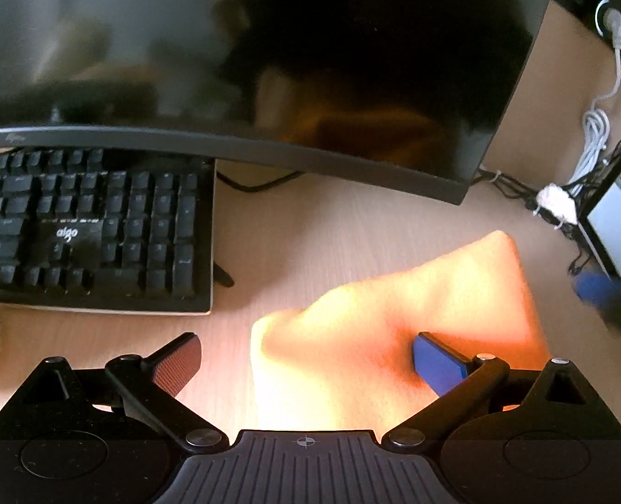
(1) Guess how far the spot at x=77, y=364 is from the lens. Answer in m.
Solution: 0.184
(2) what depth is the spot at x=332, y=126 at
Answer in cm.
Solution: 20.3
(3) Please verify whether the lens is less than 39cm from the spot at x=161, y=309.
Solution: yep
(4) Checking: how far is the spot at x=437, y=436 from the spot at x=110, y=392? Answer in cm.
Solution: 8.4
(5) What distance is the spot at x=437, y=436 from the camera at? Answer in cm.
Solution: 6.2
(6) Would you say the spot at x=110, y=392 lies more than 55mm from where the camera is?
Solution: yep
